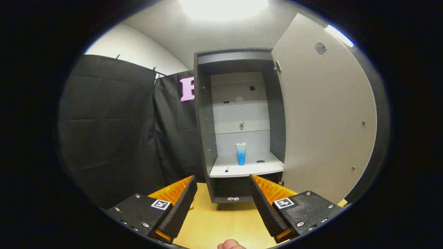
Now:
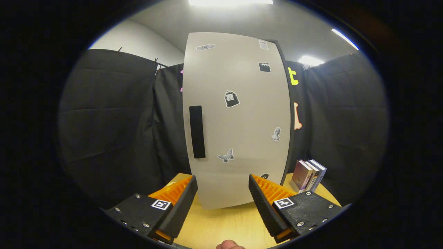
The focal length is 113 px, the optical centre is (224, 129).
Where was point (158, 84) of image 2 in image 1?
[158, 93]
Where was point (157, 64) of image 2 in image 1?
[156, 73]
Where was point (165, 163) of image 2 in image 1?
[170, 173]
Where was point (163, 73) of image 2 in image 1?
[162, 82]
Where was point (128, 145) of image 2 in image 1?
[131, 156]
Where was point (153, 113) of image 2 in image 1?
[154, 123]
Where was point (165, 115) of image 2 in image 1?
[167, 124]
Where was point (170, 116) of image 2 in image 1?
[172, 126]
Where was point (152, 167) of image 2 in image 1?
[156, 177]
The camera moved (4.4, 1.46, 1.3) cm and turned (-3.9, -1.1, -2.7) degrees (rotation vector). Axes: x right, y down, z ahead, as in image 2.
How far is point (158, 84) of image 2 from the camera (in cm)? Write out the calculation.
Match in image 1: (158, 93)
Lens distortion: too large to triangulate
Depth by eye ≈ 103.1 cm
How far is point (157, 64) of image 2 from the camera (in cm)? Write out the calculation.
Match in image 1: (156, 73)
Lens distortion: too large to triangulate
Depth by eye ≈ 102.6 cm
